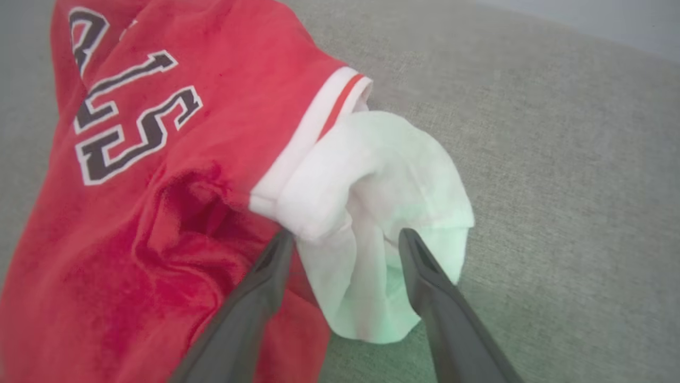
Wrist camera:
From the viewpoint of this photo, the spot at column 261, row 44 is 14.0 centimetres away.
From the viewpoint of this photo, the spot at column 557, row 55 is 19.2 centimetres away.
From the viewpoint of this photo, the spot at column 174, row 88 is 14.4 centimetres away.
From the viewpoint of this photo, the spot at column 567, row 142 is 15.6 centimetres away.
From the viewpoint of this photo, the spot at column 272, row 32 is 14.1 centimetres away.
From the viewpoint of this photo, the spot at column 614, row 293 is 12.2 centimetres away.
